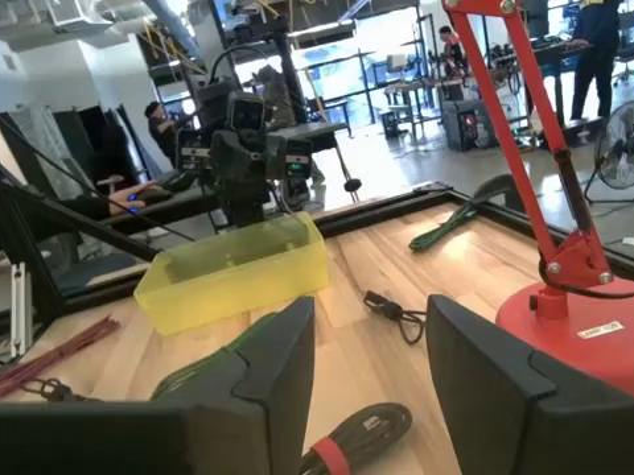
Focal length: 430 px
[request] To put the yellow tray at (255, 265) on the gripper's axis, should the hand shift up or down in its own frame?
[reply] Go down.
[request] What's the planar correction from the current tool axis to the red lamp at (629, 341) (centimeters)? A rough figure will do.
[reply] Shift 21cm right and 12cm down.
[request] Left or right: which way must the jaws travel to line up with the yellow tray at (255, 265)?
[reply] Hmm, left.
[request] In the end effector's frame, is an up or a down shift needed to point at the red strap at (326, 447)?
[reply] Move the gripper down.
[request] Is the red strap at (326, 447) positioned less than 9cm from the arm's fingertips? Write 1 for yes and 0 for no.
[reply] 0
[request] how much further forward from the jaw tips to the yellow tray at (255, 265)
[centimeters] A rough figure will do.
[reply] Around 40cm to go.
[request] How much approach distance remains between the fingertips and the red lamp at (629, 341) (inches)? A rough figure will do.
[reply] I'd say 7in.
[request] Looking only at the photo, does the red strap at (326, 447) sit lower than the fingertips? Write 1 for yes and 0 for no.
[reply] 1.
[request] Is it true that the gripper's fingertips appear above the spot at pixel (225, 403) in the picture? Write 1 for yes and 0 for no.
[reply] 1.
